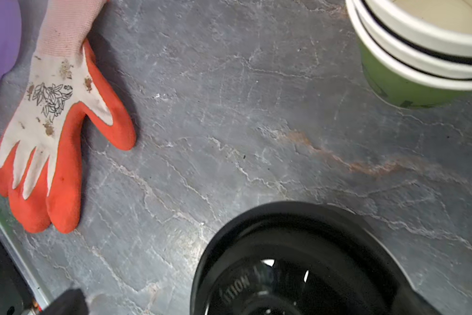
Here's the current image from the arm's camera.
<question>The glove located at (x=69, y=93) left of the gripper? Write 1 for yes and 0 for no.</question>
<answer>1</answer>
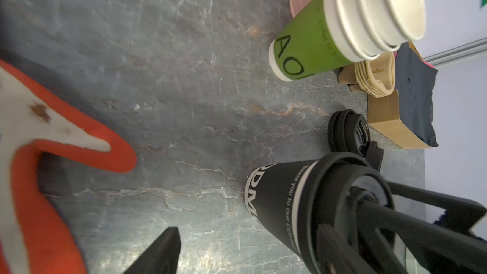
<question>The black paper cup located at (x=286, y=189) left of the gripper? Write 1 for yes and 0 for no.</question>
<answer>0</answer>
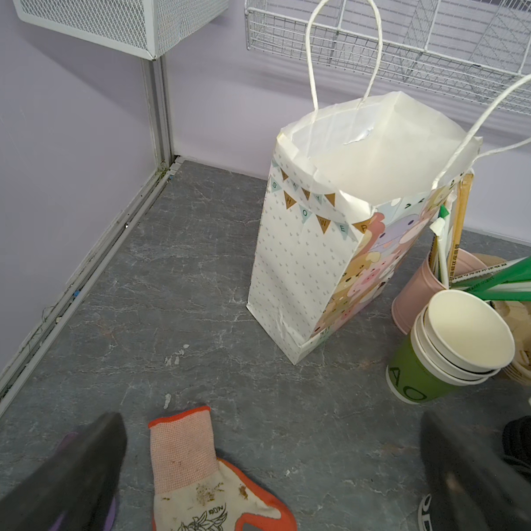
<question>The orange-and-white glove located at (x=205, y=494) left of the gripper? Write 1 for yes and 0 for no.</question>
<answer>1</answer>
